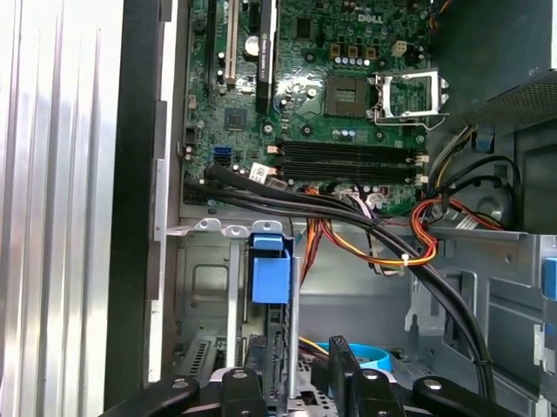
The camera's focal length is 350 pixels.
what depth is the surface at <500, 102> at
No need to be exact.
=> 0.28 m
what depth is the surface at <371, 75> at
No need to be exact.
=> 0.35 m
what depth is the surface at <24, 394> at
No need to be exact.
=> 0.34 m
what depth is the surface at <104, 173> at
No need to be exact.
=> 0.34 m
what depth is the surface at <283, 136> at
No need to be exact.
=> 0.34 m
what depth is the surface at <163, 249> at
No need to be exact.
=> 0.19 m
